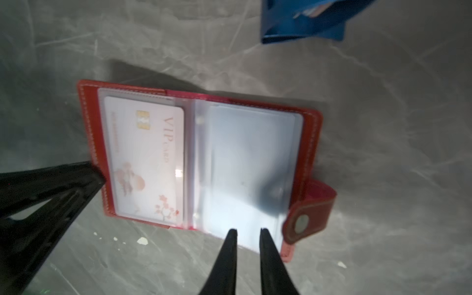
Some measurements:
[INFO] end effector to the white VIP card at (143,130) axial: 0.040 metres
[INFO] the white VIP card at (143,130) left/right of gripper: left
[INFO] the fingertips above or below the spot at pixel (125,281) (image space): above
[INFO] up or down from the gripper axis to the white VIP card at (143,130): up
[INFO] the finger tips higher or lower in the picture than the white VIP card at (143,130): lower
